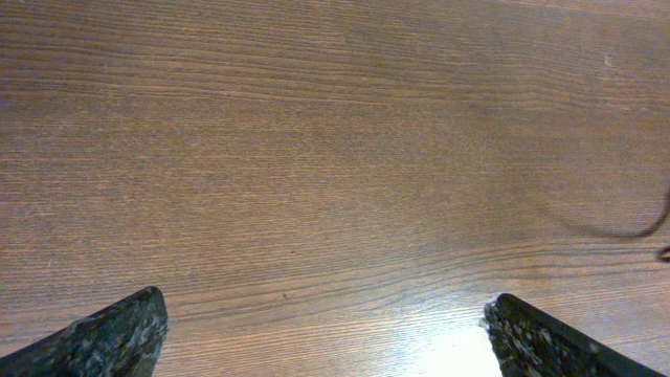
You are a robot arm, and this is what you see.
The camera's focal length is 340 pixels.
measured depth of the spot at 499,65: 0.325 m.
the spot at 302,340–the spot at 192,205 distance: 0.132 m.
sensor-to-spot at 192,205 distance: 0.249 m.
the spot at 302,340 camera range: 0.260 m.
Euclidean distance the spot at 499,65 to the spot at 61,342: 0.366 m.
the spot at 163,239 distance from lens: 0.242 m.
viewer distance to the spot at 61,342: 0.062 m.
